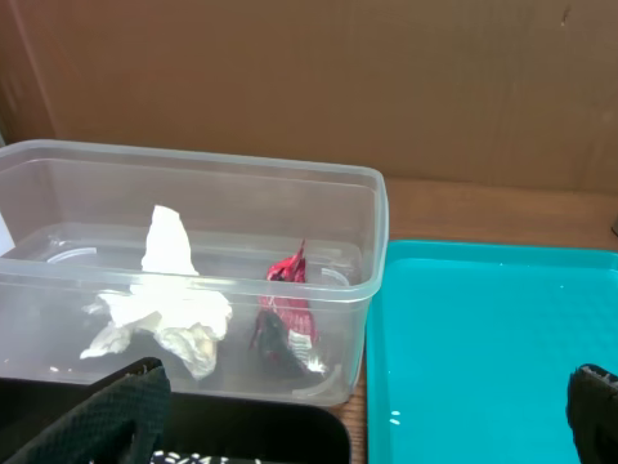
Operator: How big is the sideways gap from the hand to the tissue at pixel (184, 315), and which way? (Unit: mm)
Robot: 104 mm to the left.
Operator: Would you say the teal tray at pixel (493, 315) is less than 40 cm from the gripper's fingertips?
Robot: Yes.
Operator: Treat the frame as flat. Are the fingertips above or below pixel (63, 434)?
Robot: Above.
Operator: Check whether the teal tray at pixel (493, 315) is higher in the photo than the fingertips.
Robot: Yes.
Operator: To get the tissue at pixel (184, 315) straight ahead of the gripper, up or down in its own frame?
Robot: Down.
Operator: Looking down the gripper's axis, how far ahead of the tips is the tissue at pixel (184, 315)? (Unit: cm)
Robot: 11.8 cm.
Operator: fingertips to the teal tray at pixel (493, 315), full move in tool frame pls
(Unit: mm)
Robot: 107 mm to the right / 152 mm down / 225 mm forward.
